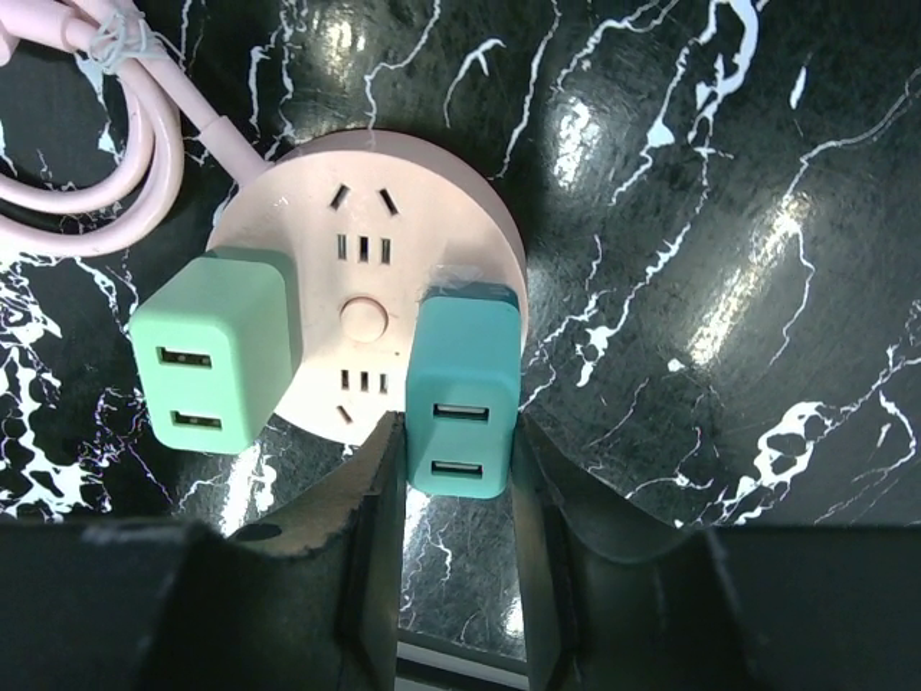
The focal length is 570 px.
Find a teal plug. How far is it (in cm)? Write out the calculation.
Position in the image: (465, 359)
Edge pixels: (406, 391), (520, 391)
Span in the image = 520 − 406 = 114 px
Real span ≈ 2.5 cm
Depth = focal length × real span ÷ span in the image = 570 × 2.5 ÷ 114 = 12.5 cm
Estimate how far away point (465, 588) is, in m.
0.28
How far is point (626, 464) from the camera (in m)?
0.23
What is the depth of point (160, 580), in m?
0.03
